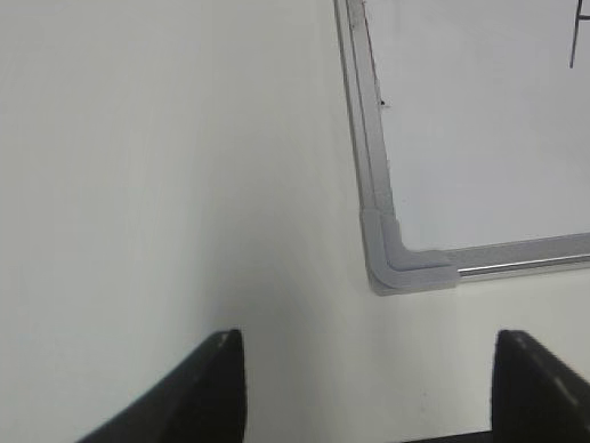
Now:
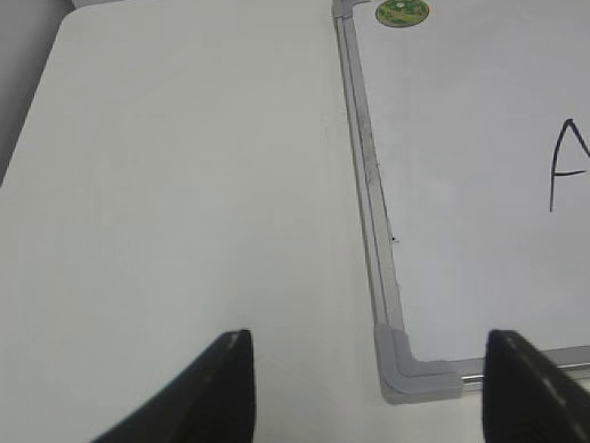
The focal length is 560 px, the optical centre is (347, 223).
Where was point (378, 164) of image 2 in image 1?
[364, 3]
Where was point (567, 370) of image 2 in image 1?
[574, 260]
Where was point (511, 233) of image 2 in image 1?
[522, 95]
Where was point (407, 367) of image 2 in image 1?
[398, 257]
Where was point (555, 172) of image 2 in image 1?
[580, 15]
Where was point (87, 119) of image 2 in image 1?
out of view
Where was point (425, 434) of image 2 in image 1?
[415, 329]
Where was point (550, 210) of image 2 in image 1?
[570, 65]
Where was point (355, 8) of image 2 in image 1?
out of view
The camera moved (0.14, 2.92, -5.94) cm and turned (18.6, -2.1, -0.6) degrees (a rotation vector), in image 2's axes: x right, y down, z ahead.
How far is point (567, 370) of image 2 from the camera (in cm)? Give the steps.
Same point in image 1: (574, 260)
Lens distortion: small
Corrected for the turn = (574, 260) rotated by (-18.6, 2.1, 0.6) degrees = (617, 459)
Disparity in y = 459 − 370 = 89 px
Pixels from centre = 459 − 223 = 236 px
Depth = (focal length × move down − pixels from centre × move ahead) ÷ disparity = (560 × 2.92 − 236 × (-5.94)) ÷ 89 = (1635.2 − (-1401.84)) ÷ 89 = 3037.04 ÷ 89 = 34.1 cm
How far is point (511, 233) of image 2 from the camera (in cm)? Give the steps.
Same point in image 1: (522, 95)
Lens distortion: small
Corrected for the turn = (522, 95) rotated by (-18.6, 2.1, 0.6) degrees = (542, 281)
Disparity in y = 281 − 233 = 48 px
Pixels from centre = 281 − 223 = 58 px
Depth = (focal length × move down − pixels from centre × move ahead) ÷ disparity = (560 × 2.92 − 58 × (-5.94)) ÷ 48 = (1635.2 − (-344.52)) ÷ 48 = 1979.72 ÷ 48 = 41.2 cm
